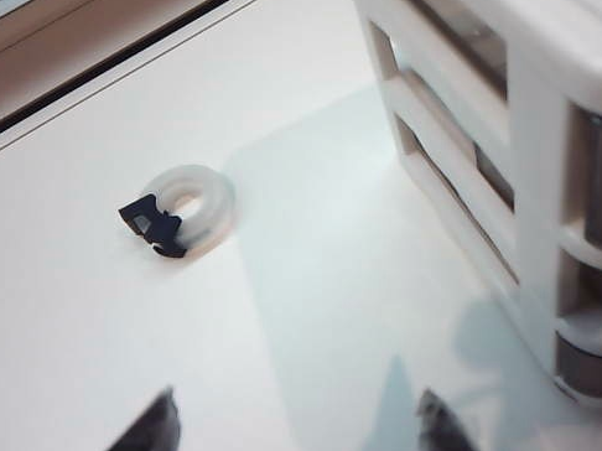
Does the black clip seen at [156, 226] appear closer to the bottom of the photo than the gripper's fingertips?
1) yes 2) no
2)
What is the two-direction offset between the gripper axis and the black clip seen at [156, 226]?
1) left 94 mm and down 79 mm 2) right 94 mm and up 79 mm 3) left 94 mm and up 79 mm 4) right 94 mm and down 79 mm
1)
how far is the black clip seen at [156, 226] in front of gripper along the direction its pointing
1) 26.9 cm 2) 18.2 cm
2)
